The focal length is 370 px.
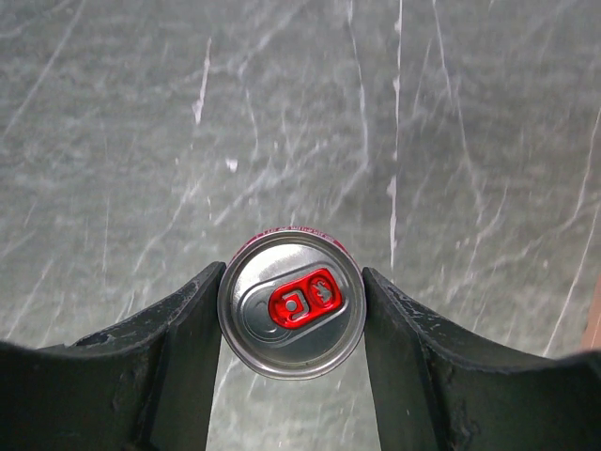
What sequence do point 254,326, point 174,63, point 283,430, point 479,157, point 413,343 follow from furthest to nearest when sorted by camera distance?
1. point 174,63
2. point 479,157
3. point 283,430
4. point 254,326
5. point 413,343

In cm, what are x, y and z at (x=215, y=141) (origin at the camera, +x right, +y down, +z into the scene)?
(-9.4, -9.7, 41.3)

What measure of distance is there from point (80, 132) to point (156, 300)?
21.5 centimetres

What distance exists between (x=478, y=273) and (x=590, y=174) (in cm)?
16.6

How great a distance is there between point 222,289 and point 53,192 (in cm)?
38.6

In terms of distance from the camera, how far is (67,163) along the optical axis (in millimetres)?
417

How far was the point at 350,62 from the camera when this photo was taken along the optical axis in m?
0.420

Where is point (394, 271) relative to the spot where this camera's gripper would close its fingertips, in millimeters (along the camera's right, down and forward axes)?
(99, 27, 238)

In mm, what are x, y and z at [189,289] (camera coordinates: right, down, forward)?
(-34, 19, 113)

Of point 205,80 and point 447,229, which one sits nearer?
point 447,229

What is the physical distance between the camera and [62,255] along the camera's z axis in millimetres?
403

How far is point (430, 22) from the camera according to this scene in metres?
0.423

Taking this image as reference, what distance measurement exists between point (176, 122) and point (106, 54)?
12.4cm

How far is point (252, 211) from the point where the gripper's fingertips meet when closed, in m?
0.260

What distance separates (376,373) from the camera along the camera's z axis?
11.8 cm

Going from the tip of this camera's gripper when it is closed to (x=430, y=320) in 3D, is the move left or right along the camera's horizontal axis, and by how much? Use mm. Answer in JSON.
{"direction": "right", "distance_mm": 31}

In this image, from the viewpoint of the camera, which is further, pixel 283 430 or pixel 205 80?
pixel 205 80

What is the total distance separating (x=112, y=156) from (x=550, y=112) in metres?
0.495

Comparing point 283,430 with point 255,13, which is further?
point 255,13

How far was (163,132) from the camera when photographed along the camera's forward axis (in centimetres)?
41.7

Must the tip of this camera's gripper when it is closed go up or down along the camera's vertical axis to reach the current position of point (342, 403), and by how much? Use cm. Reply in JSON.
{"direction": "down", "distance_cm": 16.0}

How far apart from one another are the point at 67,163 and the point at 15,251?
11.2 centimetres

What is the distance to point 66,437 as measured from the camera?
0.167 feet

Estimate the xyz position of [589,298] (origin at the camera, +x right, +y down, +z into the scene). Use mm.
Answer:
(300, 73, 376)

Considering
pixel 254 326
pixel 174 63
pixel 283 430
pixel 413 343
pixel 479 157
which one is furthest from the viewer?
pixel 174 63

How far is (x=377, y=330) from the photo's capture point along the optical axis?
0.380ft

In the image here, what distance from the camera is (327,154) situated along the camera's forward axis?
0.407 m
